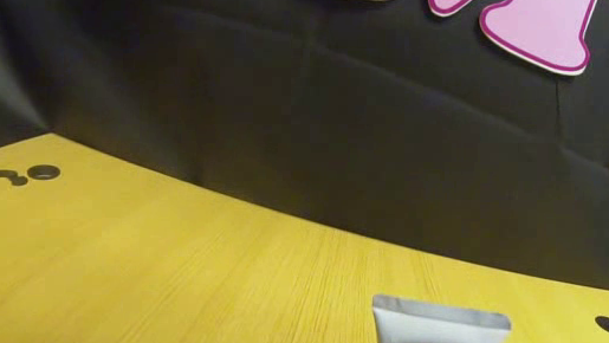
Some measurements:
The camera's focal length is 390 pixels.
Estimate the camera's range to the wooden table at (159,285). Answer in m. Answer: ~0.335 m
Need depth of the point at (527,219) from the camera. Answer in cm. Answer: ~44.2 cm
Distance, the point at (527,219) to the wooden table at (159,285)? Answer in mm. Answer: ~462 mm
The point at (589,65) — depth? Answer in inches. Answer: ~13.5 in
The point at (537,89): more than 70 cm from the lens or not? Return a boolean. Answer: False
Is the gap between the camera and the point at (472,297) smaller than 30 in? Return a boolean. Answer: True
